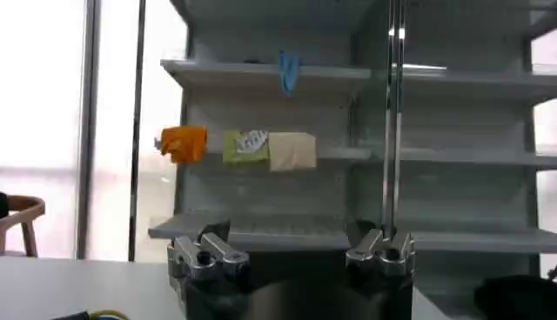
point (114, 183) z-depth: 1.80 meters
point (309, 113) z-depth: 1.58 meters
point (391, 100) z-depth: 1.07 meters
point (323, 117) z-depth: 1.58 meters
point (336, 65) z-depth: 1.59 meters
point (459, 101) z-depth: 1.55 meters
